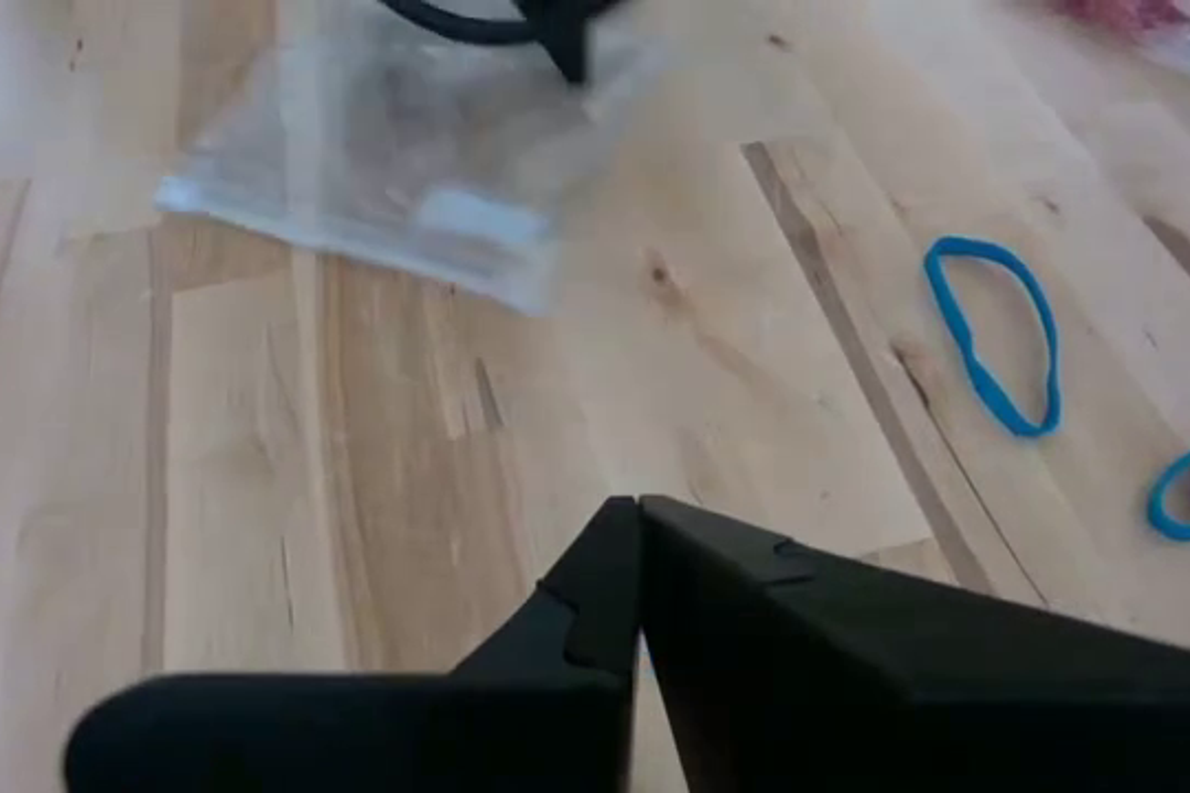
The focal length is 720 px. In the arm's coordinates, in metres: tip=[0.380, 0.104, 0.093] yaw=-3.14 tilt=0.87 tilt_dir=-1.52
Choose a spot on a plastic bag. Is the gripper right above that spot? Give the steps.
Plastic bag: at (402, 146)
Going straight down, the gripper lands at: (627, 645)
Error right in the picture ~ -0.083 m
Error up in the picture ~ 0.192 m
Picture right, in the arm's axes = (cos(yaw), sin(yaw)) = (cos(-3.14), sin(-3.14)) = (-1.000, -0.002)
Picture up, in the arm's axes = (-sin(yaw), cos(yaw)) = (0.002, -1.000)
Move = error right * picture right + error up * picture up = -0.083 * (-1.000, -0.002) + 0.192 * (0.002, -1.000) = (0.083, -0.192) m
Target = tip + move = (0.380, 0.104) + (0.083, -0.192) = (0.463, -0.088) m
Distance to move = sqrt(0.083**2 + (-0.192)**2) = 0.209 m
Lined up (within 0.02 m)? 0.209 >= 0.02, so no
